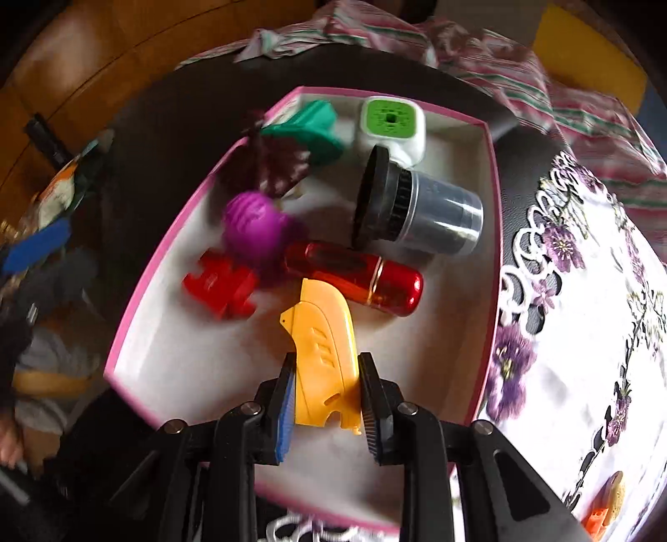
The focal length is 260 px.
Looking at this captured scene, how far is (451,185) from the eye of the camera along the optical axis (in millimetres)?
114

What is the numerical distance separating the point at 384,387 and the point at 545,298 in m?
0.147

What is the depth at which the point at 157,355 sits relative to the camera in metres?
0.139

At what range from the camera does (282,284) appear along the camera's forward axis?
0.150 metres

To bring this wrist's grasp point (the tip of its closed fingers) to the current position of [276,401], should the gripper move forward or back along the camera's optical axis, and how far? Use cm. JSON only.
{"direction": "back", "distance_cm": 4.6}

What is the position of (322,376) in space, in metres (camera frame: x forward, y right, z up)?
(0.105, -0.002, -0.036)

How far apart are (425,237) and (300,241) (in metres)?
0.066

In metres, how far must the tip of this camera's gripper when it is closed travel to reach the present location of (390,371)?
0.033

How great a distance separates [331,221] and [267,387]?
0.369 ft

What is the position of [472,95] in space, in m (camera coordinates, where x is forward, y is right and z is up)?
(0.253, 0.218, 0.295)

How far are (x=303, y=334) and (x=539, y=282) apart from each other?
0.171 m

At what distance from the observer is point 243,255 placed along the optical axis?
13.9 centimetres

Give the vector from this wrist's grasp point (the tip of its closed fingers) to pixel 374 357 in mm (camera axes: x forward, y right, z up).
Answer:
(2, 24, 2)

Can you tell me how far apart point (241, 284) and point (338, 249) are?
56mm

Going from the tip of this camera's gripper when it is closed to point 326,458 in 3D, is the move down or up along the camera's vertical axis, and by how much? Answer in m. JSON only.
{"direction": "down", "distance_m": 0.050}

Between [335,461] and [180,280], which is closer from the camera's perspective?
[335,461]

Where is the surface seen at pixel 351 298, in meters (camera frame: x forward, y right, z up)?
(0.130, 0.012, -0.004)

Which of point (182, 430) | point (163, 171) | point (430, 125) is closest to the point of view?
point (182, 430)

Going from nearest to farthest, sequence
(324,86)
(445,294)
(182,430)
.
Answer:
(182,430) → (445,294) → (324,86)

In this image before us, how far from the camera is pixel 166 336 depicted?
14.4cm

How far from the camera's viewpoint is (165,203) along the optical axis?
0.199 metres

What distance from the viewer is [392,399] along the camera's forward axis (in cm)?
8.6

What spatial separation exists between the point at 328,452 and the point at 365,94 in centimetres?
28.3

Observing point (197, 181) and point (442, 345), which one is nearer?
point (442, 345)

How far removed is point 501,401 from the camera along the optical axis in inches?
4.57

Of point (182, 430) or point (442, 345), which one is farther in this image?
point (442, 345)

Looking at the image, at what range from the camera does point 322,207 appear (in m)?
0.169
